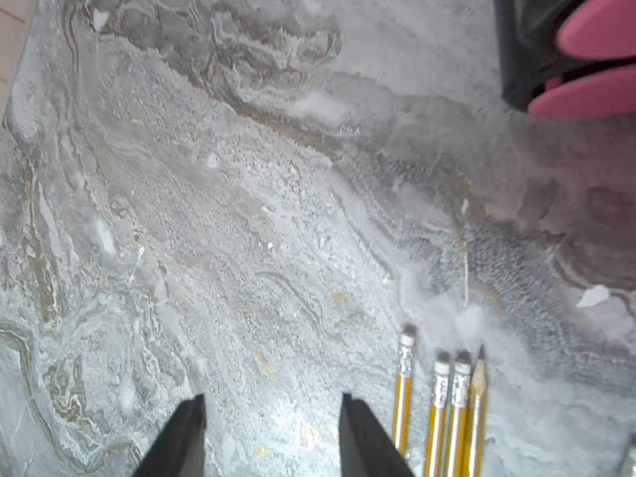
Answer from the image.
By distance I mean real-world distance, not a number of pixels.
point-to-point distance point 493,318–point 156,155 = 242 millimeters.
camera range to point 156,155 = 282 millimeters.
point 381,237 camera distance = 221 millimeters.
